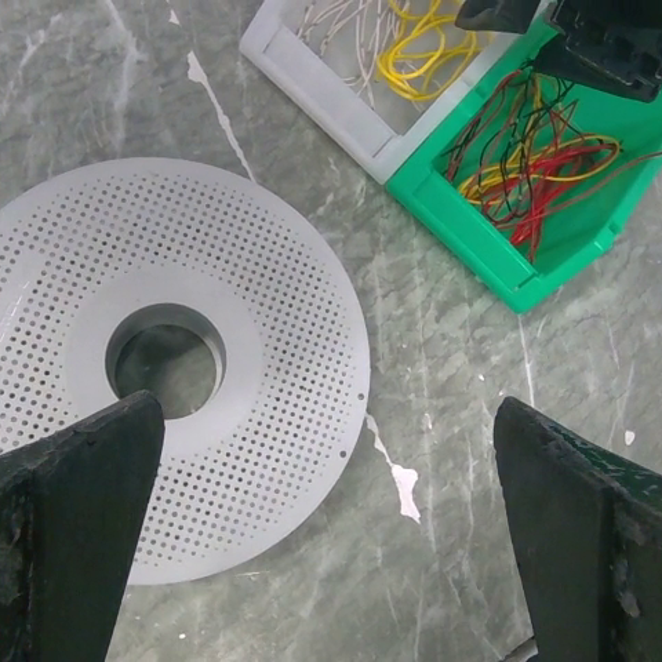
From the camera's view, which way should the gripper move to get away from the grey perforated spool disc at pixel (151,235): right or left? right
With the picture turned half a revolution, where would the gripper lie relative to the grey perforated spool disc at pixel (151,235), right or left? left
